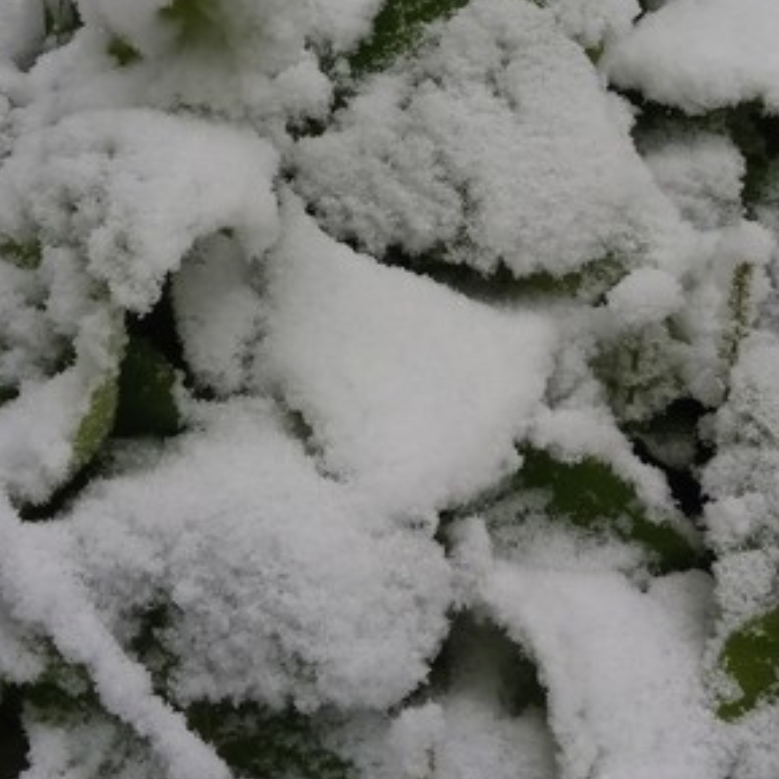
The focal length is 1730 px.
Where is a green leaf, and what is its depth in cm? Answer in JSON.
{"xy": [602, 505], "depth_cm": 98.9}
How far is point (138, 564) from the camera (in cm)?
89.0
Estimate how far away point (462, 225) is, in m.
1.04
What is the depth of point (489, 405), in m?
0.96
